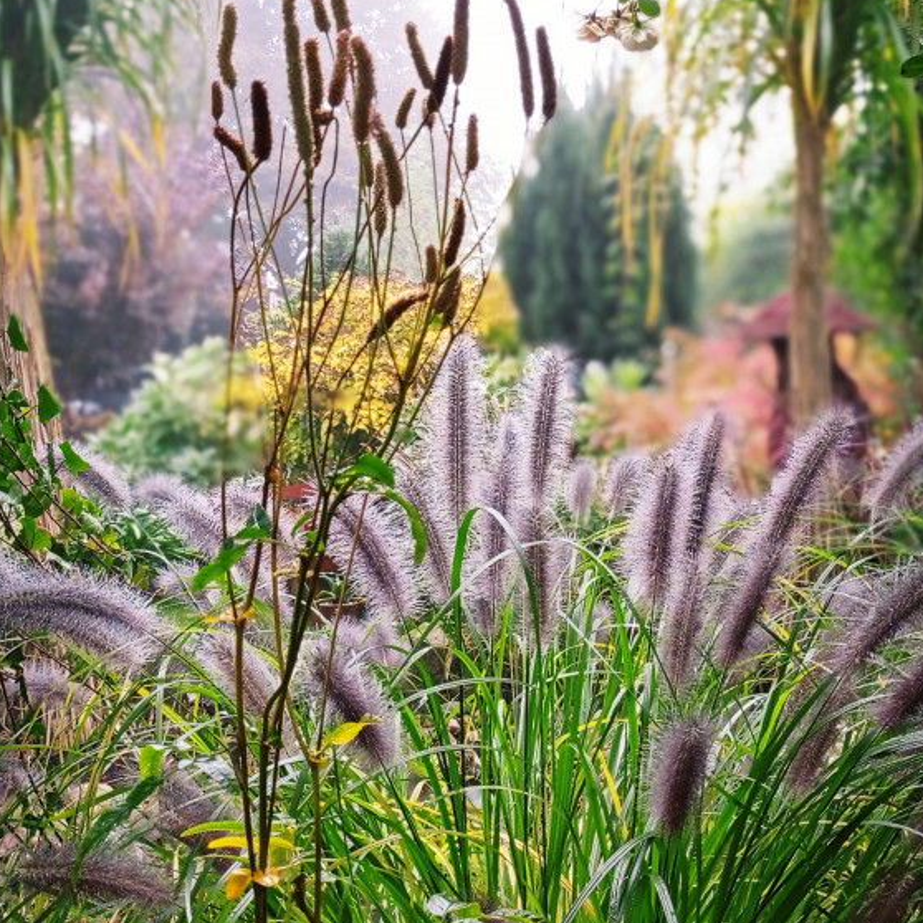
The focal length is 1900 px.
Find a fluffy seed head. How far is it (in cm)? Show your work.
Position in the image: (779, 526)
Opposite edges: (722, 662), (834, 411)
Size in pixels = √((834 − 722)² + (662 − 411)²) = 275 px
Real size ≈ 17.2 cm
Depth = focal length × real size / size in pixels = 1900 × 17.2 / 275 = 118.8 cm
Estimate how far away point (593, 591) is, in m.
1.285
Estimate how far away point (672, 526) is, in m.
1.190
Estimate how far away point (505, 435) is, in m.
1.275
